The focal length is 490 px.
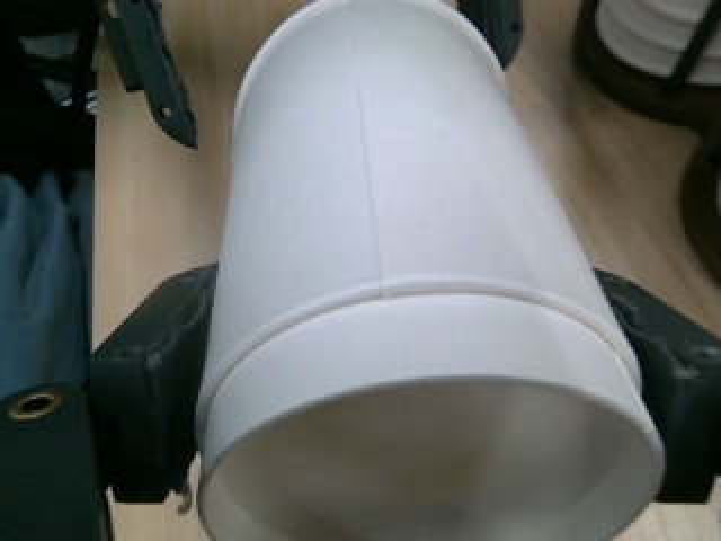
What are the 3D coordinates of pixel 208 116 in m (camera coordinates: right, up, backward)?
(-0.086, 0.087, -0.274)

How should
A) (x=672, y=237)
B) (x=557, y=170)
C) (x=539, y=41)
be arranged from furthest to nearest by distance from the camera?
(x=539, y=41)
(x=557, y=170)
(x=672, y=237)

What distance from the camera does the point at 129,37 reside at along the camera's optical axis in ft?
0.408

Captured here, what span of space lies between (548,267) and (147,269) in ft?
0.726

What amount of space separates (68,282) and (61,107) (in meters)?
0.165

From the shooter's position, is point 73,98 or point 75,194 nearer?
point 75,194

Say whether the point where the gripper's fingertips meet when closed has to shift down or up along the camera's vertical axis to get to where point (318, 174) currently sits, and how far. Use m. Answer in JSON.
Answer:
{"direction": "up", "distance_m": 0.020}

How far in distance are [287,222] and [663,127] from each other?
211mm

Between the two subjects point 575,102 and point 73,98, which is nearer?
point 575,102

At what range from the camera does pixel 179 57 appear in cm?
29.9

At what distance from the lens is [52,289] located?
0.233 metres

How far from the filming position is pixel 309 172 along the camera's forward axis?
0.072 m

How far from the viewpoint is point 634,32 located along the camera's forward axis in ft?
0.661

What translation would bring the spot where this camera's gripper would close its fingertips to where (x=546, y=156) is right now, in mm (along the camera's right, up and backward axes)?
(77, 57, -108)

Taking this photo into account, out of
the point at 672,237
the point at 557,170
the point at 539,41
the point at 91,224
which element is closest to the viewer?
the point at 672,237

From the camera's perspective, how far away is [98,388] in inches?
2.53

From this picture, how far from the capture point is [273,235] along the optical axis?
0.068m

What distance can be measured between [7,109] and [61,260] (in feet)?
0.482

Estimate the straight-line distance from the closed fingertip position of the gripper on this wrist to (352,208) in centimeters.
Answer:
5.1

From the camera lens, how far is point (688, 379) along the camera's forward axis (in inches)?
2.53

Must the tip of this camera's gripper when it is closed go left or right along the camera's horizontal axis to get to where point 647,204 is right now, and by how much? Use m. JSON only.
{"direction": "right", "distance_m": 0.111}

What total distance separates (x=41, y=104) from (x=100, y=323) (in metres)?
0.194

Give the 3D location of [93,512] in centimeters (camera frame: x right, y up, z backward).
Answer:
(-2.7, -2.4, -4.8)

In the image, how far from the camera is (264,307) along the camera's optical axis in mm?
60

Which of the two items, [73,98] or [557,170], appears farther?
[73,98]

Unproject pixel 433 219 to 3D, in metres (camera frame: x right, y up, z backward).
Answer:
(0.009, 0.006, -0.062)
